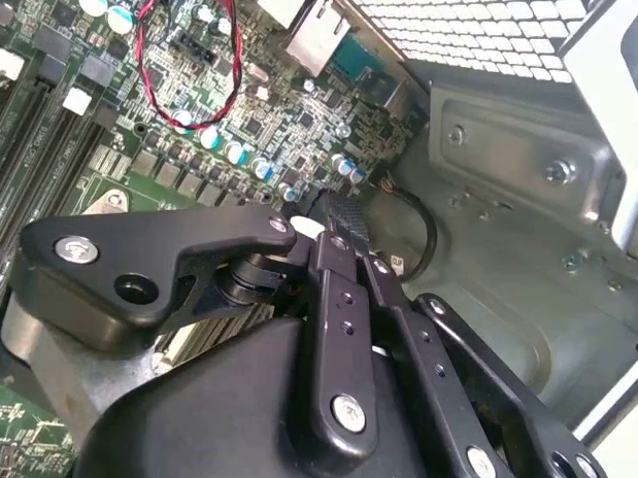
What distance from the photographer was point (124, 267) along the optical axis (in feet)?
0.236

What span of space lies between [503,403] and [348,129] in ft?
0.489

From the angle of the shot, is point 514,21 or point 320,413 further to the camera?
point 514,21

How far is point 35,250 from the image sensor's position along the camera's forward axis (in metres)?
0.065

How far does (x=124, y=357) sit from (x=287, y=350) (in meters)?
0.029

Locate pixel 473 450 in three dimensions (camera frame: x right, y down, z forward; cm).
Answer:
(2.6, 3.6, 6.8)

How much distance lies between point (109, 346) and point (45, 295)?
13 mm

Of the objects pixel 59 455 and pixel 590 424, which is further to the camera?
pixel 59 455

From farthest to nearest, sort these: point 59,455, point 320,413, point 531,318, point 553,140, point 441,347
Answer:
point 59,455, point 531,318, point 553,140, point 441,347, point 320,413

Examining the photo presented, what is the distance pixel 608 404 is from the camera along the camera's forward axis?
118mm

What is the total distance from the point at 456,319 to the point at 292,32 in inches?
4.67

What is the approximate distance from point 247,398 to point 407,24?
0.414 ft

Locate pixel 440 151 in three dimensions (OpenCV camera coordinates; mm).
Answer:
(51, -36, 169)

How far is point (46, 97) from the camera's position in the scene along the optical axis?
147 mm

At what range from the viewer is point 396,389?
0.086m

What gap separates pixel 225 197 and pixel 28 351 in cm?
12.9

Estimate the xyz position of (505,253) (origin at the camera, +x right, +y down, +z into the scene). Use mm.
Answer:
(76, 6, 166)

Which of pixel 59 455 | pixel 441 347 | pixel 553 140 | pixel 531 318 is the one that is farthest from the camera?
pixel 59 455

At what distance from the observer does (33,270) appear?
62mm

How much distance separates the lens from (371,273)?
0.124 metres

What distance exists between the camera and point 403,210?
0.214 metres

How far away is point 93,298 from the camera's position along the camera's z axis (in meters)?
0.063

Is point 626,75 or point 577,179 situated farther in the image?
point 577,179
